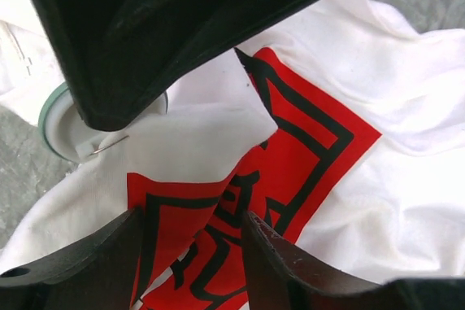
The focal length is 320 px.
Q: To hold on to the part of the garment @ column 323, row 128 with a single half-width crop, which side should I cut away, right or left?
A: left
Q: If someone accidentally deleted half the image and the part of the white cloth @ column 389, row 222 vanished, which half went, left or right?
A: right
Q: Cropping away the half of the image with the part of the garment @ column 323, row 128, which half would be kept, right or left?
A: left
